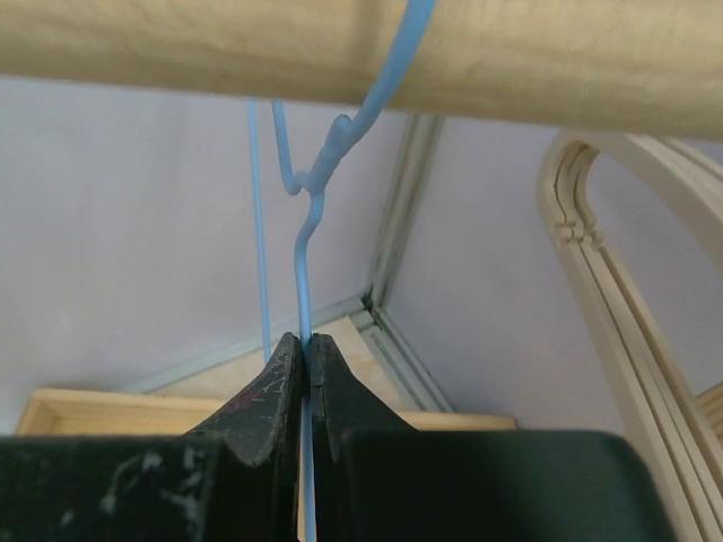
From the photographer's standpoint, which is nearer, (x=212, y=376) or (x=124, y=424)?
(x=124, y=424)

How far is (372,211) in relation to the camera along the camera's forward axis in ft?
2.088

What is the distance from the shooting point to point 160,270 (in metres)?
0.520

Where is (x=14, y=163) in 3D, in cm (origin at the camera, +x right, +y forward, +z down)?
(-27.2, 36.1, -8.5)

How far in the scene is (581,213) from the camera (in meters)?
0.371

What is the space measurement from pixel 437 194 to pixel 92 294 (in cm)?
40.1

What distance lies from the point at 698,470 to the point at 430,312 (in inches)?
17.21

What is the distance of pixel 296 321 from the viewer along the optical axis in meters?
0.722

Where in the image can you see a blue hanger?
(303, 260)

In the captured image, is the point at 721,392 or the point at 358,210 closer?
the point at 721,392

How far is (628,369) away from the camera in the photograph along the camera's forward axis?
0.911 feet

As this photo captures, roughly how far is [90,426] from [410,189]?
479mm

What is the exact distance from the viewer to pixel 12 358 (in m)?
0.499

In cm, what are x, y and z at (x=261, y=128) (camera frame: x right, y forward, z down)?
(-9.5, 45.9, -13.6)

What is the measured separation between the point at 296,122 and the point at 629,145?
302 millimetres

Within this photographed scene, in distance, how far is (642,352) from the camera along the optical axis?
29.1 cm

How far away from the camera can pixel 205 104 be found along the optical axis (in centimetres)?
41.4

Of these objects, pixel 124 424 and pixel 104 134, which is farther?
pixel 124 424
